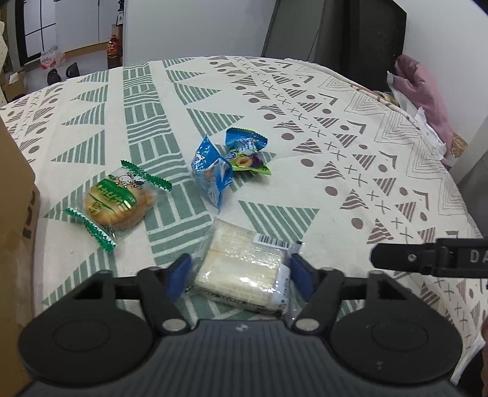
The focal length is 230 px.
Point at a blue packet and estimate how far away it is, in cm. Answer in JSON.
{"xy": [212, 171], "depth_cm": 18.1}
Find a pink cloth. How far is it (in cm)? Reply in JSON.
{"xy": [414, 80], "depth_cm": 41.7}
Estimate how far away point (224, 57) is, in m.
0.44
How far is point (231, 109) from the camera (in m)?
0.30
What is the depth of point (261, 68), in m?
0.43
